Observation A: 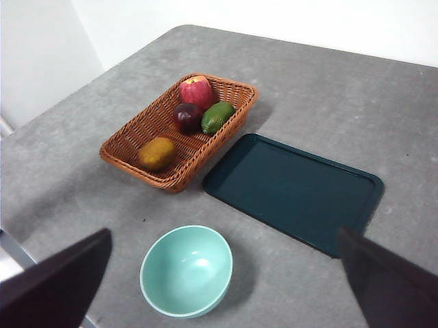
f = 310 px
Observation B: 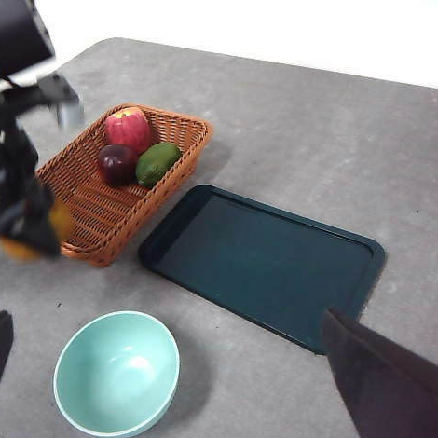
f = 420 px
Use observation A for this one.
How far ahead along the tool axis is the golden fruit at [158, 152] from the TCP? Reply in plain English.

The golden fruit at [158, 152]: 16.5 in.

